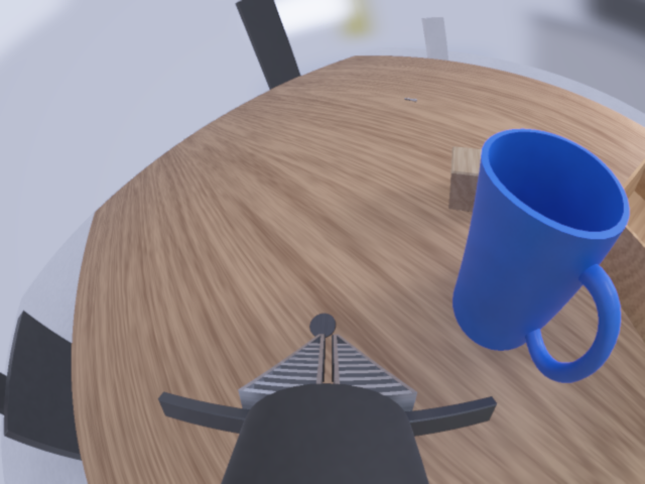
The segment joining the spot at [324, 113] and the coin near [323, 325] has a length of 15.4 inches.
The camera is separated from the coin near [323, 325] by 7.0 inches.
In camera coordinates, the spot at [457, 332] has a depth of 5.8 inches.
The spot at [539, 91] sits 13.5 inches from the camera.
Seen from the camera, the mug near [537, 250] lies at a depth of 2.7 inches.
